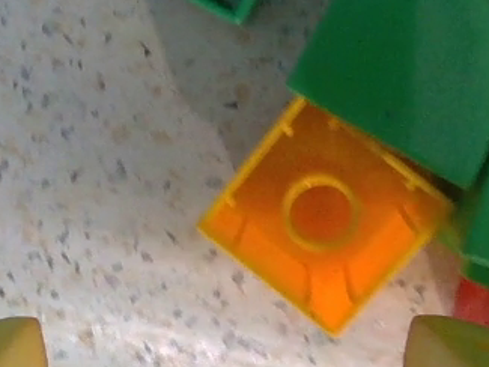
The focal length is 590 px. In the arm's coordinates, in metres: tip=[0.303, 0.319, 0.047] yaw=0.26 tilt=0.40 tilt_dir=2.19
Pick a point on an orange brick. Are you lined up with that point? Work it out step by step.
Orange brick: pixel (322, 215)
Going straight down, the gripper lands at: (247, 276)
Error right in the image ≈ 0.015 m
Error up in the image ≈ 0.019 m
Image right, in the arm's axes = (cos(yaw), sin(yaw)) = (cos(0.26), sin(0.26)) = (0.966, 0.257)
Image up, in the arm's axes = (-sin(yaw), cos(yaw)) = (-0.257, 0.966)
Move = error right * image right + error up * image up = 0.015 * (0.966, 0.257) + 0.019 * (-0.257, 0.966) = (0.010, 0.022) m
Target = tip + move = (0.303, 0.319) + (0.010, 0.022) = (0.313, 0.341) m
Length of the move = sqrt(0.010^2 + 0.022^2) = 0.024 m
Lined up (within 0.02 m)? 0.024 >= 0.02, so no
